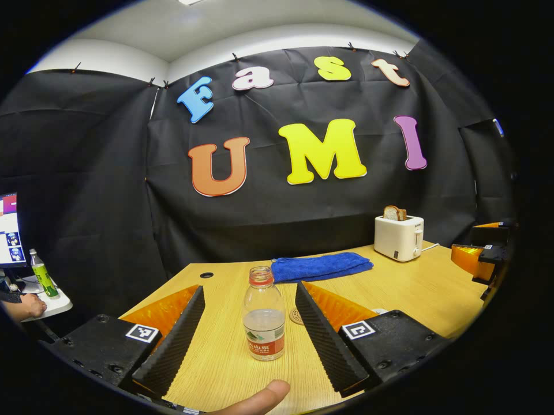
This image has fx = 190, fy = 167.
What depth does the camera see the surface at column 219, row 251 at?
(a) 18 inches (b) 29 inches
b
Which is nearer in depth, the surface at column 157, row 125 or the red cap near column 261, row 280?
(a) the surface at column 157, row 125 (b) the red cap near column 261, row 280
b
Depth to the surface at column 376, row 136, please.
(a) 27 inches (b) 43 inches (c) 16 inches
a
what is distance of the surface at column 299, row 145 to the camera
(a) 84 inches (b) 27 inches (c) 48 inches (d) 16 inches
b
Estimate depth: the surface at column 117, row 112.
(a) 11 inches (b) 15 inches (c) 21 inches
c
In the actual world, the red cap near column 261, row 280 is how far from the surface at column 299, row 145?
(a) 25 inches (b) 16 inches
a
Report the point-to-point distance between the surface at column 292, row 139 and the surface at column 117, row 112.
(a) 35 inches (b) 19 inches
a
